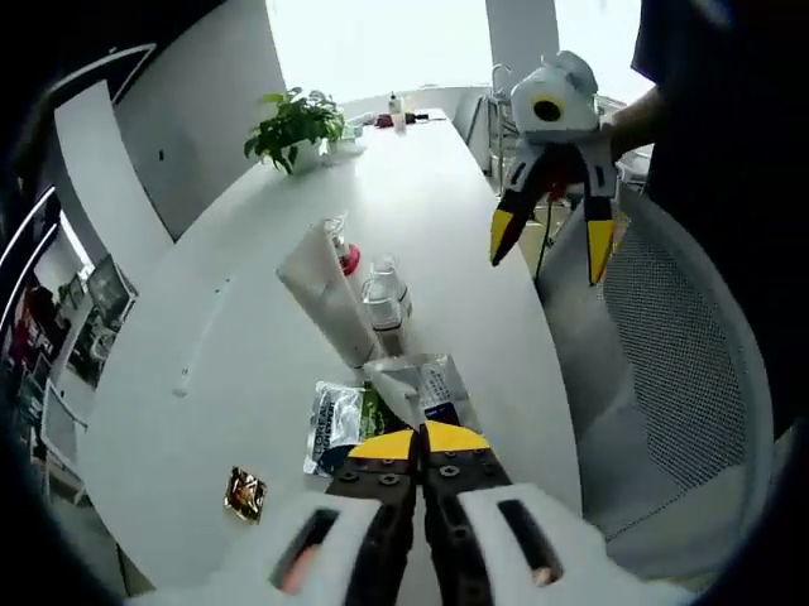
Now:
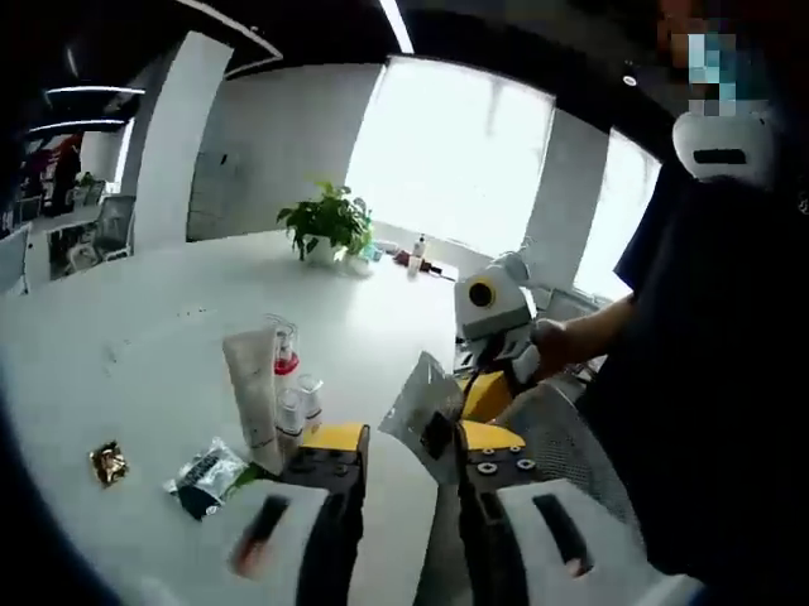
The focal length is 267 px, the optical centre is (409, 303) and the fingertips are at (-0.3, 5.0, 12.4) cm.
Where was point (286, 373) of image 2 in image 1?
[354, 269]
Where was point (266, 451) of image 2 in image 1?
[372, 362]
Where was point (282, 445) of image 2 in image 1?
[386, 343]
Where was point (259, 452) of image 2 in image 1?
[366, 368]
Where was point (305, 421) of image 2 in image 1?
[399, 305]
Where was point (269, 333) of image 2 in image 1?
[321, 235]
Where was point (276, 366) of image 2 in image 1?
[342, 267]
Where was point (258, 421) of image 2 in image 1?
[354, 335]
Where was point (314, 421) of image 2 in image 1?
[405, 301]
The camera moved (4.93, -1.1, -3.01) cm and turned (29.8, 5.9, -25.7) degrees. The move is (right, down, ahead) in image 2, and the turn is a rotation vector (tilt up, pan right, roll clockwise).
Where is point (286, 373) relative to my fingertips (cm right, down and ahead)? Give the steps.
In image 1: (354, 269)
Lens distortion: too large to triangulate
Depth by eye ≈ 26.5 cm
Right of the camera ≈ -13.6 cm
Down from the camera ≈ 7.7 cm
Offset = (right, down, depth) - fingertips = (-13.6, 7.7, 26.5) - (-0.3, 5.0, 12.4) = (-13.3, 2.7, 14.1) cm
Between the fingers? no
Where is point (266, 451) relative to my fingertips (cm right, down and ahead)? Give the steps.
In image 1: (372, 362)
Lens distortion: too large to triangulate
Depth by eye ≈ 24.9 cm
Right of the camera ≈ -17.2 cm
Down from the camera ≈ 17.8 cm
Offset = (right, down, depth) - fingertips = (-17.2, 17.8, 24.9) - (-0.3, 5.0, 12.4) = (-16.9, 12.8, 12.5) cm
Between the fingers? no
